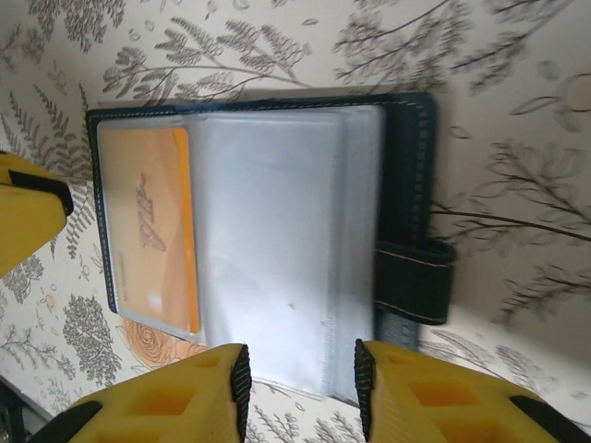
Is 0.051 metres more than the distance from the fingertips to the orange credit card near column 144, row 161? Nope
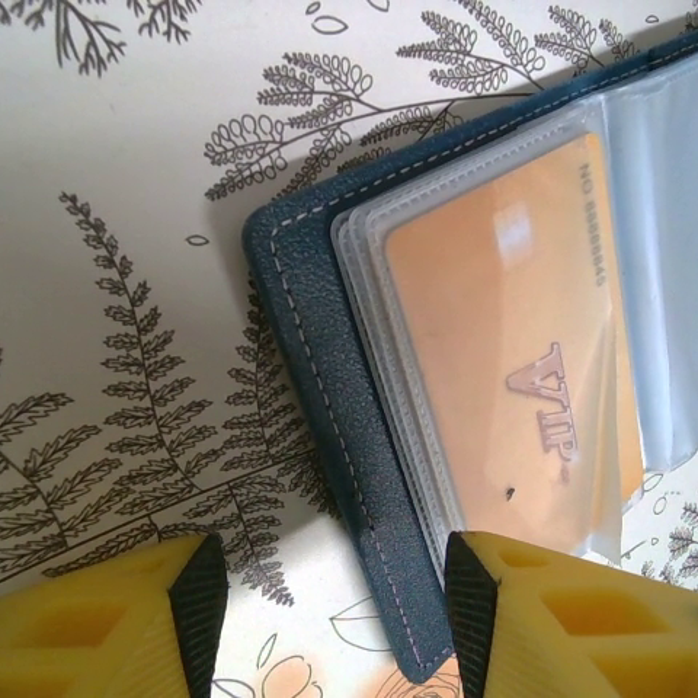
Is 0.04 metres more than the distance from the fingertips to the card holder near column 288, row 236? Nope
